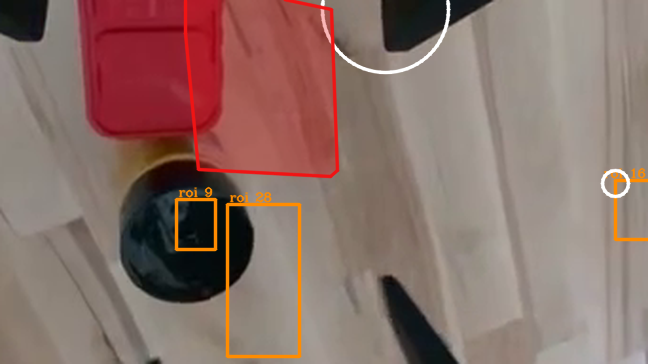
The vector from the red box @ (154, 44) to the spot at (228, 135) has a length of 4.4 in.
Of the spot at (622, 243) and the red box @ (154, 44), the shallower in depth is the red box @ (154, 44).
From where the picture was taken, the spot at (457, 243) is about 15.1 in away.
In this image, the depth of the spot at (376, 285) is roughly 14.8 in.
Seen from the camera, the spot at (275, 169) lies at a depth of 12.8 in.
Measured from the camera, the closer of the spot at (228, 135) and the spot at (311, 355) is the spot at (228, 135).
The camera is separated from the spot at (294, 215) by 13.4 in.
